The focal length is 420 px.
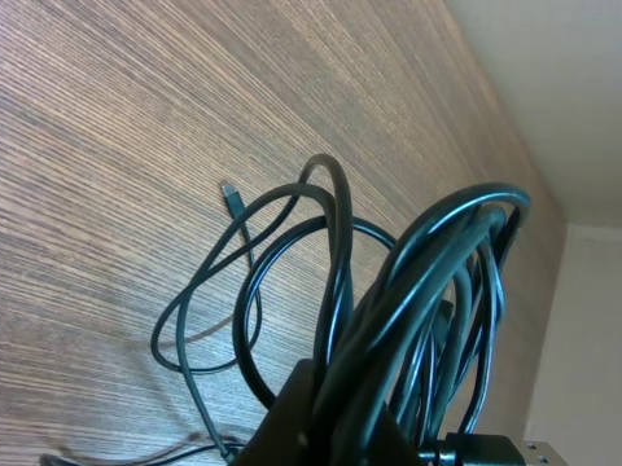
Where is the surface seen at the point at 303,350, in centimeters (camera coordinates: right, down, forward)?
(-0.5, 9.3, 33.4)

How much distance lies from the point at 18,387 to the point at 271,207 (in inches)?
6.87

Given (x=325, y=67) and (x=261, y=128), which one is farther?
(x=325, y=67)

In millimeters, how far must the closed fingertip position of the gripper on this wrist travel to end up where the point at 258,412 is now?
238

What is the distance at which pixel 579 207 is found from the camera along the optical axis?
749 mm

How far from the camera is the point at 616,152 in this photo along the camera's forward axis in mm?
581

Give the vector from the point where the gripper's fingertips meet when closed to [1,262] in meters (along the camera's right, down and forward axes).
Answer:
(-0.146, -0.020, 0.105)

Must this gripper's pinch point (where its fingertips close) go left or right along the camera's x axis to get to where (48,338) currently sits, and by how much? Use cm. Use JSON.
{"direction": "left", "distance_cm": 13.5}

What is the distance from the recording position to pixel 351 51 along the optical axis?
0.35 m

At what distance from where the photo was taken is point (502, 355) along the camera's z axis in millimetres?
622

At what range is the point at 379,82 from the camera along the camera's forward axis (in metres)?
0.38

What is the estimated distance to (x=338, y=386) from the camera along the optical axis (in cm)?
7.2

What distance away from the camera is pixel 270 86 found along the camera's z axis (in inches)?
11.68

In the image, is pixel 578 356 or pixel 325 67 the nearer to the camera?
pixel 325 67

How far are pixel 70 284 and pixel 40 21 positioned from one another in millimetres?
127

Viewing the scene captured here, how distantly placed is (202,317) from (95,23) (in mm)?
175

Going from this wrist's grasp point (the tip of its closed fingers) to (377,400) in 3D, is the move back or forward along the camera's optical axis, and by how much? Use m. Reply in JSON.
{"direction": "back", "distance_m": 0.024}

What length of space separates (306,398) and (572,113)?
61.9cm

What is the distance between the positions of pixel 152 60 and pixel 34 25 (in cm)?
5.5

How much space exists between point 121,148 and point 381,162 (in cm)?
23.0

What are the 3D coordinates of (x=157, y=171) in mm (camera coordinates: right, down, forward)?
(-88, -35, 246)

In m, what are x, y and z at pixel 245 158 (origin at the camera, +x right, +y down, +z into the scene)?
(-0.044, -0.050, 0.287)

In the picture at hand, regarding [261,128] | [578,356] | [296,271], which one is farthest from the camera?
[578,356]

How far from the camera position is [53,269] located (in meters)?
0.21

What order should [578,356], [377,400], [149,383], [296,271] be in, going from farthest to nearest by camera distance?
[578,356] > [296,271] > [149,383] > [377,400]

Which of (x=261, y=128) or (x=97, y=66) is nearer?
(x=97, y=66)

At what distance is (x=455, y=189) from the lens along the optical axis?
1.592ft
